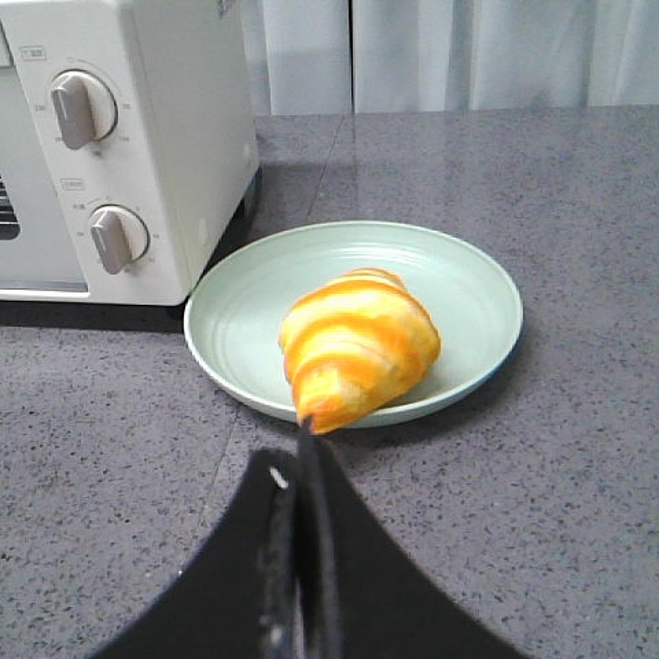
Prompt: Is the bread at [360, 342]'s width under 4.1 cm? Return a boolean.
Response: false

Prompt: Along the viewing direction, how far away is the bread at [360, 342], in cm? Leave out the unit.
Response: 31.6

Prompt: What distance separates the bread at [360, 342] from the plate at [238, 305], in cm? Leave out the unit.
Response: 13.7

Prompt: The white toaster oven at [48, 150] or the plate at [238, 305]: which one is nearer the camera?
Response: white toaster oven

